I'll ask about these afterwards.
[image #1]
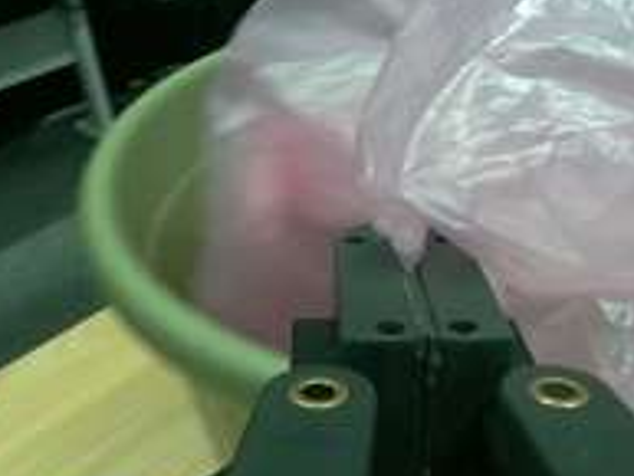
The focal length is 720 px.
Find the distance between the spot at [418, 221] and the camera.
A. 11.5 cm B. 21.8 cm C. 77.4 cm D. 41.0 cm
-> A. 11.5 cm
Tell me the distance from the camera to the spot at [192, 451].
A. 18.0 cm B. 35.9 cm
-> B. 35.9 cm
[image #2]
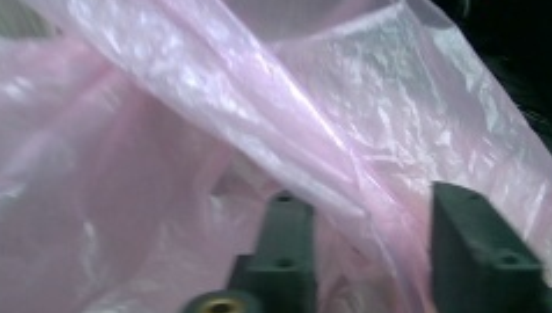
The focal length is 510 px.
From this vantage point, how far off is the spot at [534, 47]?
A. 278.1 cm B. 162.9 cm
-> B. 162.9 cm
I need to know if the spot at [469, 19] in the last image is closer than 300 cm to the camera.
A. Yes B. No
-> A. Yes
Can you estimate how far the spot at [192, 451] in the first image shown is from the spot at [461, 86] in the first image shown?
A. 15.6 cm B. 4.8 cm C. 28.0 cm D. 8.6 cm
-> C. 28.0 cm
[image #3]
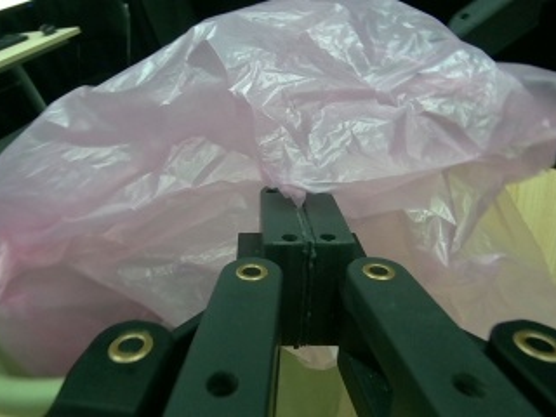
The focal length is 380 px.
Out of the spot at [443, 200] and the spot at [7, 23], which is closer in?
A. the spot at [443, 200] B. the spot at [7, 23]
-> A. the spot at [443, 200]
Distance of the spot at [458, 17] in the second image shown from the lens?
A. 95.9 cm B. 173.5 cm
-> B. 173.5 cm
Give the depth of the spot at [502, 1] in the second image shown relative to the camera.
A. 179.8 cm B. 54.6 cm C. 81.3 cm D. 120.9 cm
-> A. 179.8 cm
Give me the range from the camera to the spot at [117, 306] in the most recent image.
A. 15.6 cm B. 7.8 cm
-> A. 15.6 cm
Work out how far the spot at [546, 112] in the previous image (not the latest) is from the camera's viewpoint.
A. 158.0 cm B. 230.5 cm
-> A. 158.0 cm
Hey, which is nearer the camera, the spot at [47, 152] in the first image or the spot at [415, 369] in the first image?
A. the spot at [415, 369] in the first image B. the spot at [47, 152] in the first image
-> A. the spot at [415, 369] in the first image
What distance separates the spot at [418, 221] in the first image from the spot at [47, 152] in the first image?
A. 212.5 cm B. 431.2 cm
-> A. 212.5 cm
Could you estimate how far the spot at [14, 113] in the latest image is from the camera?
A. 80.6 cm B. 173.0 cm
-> B. 173.0 cm
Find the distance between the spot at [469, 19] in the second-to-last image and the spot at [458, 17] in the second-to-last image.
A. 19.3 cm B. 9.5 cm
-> B. 9.5 cm
